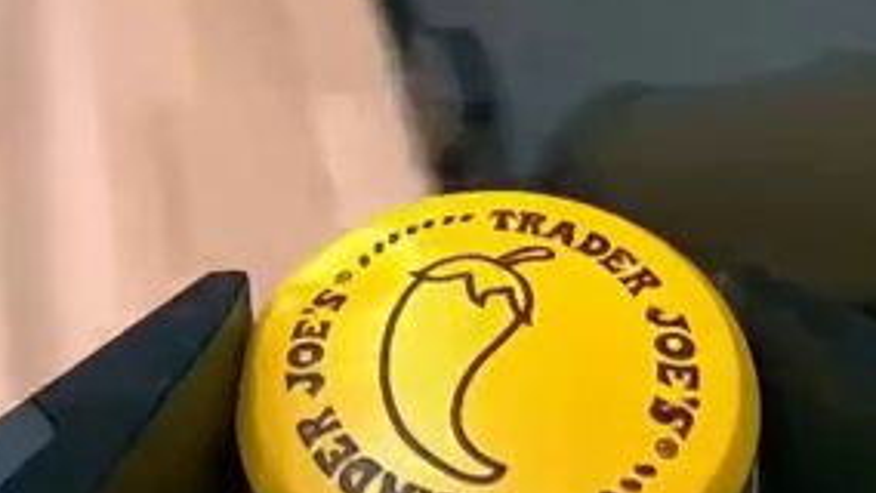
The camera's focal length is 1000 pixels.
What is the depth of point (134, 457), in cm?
6.8
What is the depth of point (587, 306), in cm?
9.0
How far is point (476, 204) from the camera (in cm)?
10.0
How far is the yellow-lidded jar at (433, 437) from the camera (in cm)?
8.5
